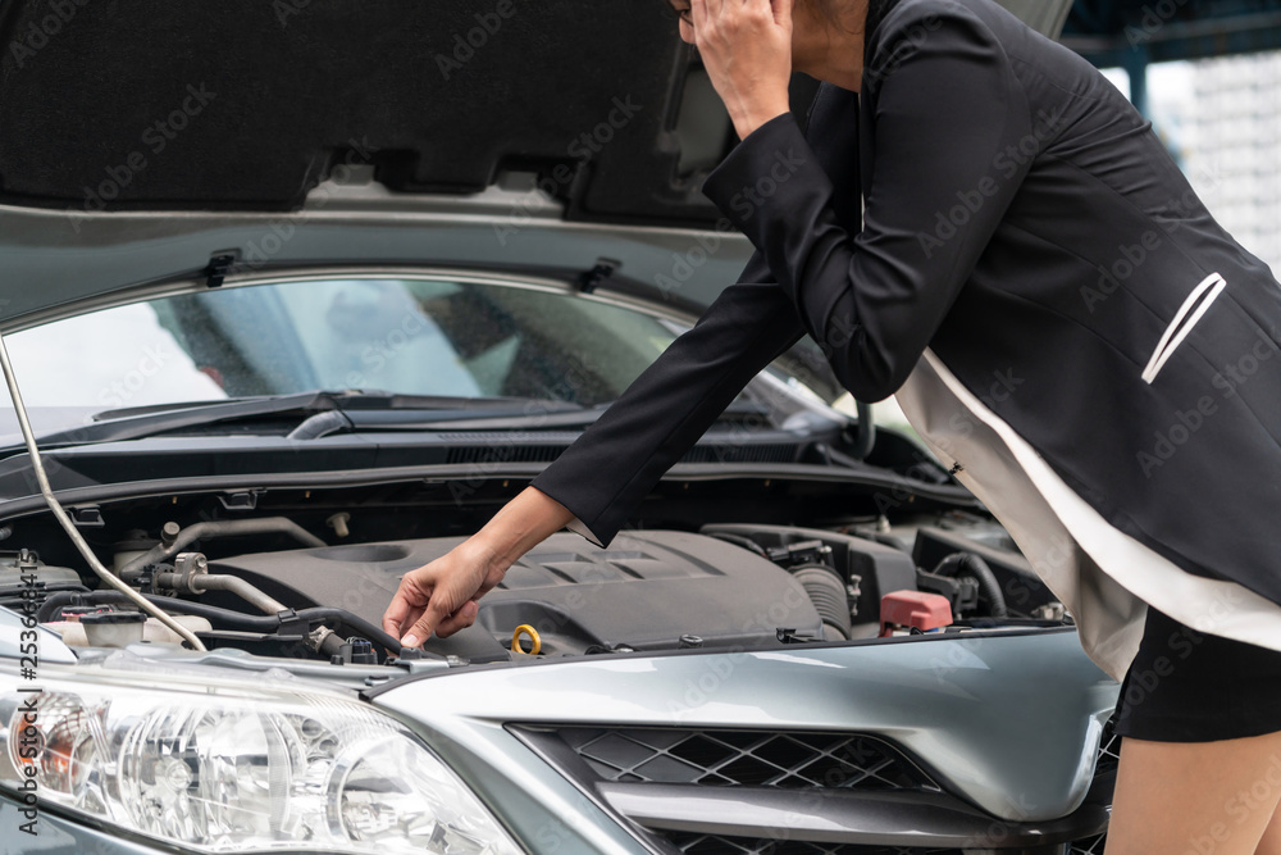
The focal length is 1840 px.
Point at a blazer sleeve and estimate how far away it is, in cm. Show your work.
Pixel: (671, 404)
Opposite edges: (571, 527), (782, 289)
Size in the image = √((782 - 571)² + (527 - 289)²) = 318 px
Actual size ≈ 28.2 cm
Depth = focal length × actual size / size in the image = 1840 × 28.2 / 318 = 163.2 cm
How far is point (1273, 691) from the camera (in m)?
1.315
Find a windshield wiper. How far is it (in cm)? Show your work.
Pixel: (288, 406)
Opposite edges: (8, 449), (577, 406)
Size in the image = √((577 - 8)² + (449 - 406)²) = 571 px
Actual size ≈ 64.9 cm
Depth = focal length × actual size / size in the image = 1840 × 64.9 / 571 = 209.1 cm
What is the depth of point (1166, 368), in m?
1.312
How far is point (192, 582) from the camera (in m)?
1.769
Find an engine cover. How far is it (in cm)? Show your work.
Pixel: (562, 592)
Opposite edges: (209, 567), (808, 603)
Size in the image = √((808 - 209)² + (603 - 567)²) = 600 px
Actual size ≈ 60.2 cm
Depth = focal length × actual size / size in the image = 1840 × 60.2 / 600 = 184.6 cm
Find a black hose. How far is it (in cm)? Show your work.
Pixel: (223, 614)
Opposite edges: (46, 599), (397, 640)
Size in the image = √((397 - 46)² + (640 - 599)²) = 353 px
Actual size ≈ 31.1 cm
Depth = focal length × actual size / size in the image = 1840 × 31.1 / 353 = 162.1 cm
